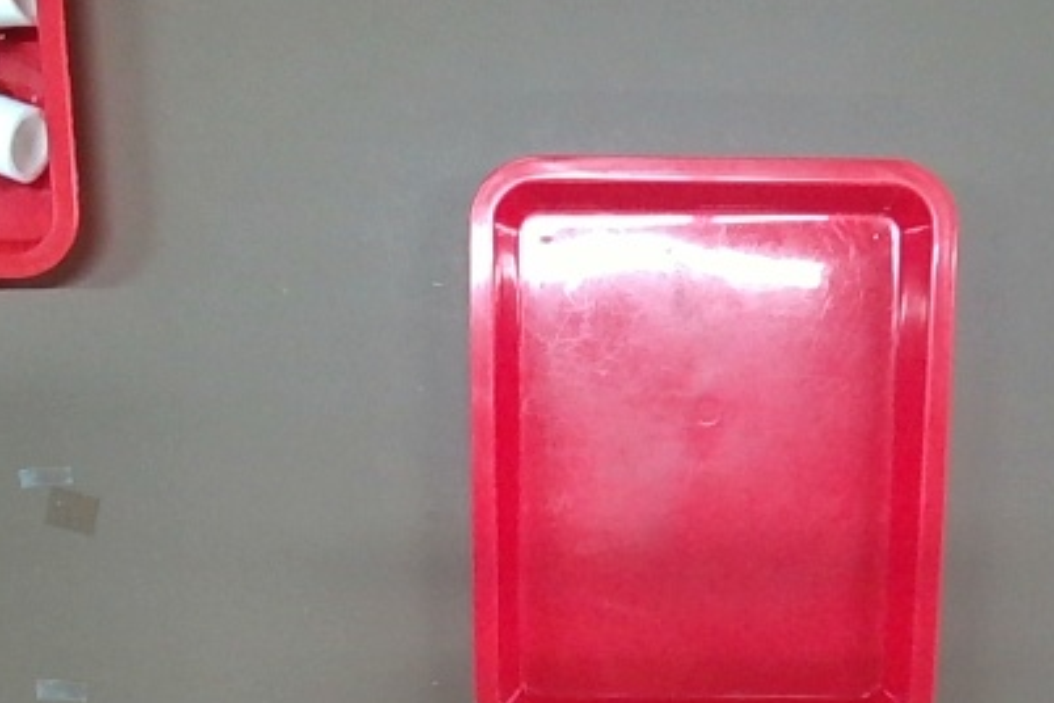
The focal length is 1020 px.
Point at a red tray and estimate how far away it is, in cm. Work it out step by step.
Pixel: (714, 339)
Edges: (476, 453), (945, 457)
Span in the image = √((945 - 476)² + (457 - 453)²) = 469 px
Actual span ≈ 26.2 cm
Distance from the camera = focal length · actual span / span in the image = 1020 · 26.2 / 469 = 57.0 cm
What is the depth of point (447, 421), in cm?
59.2
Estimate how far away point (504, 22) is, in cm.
56.0
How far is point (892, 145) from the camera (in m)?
0.57
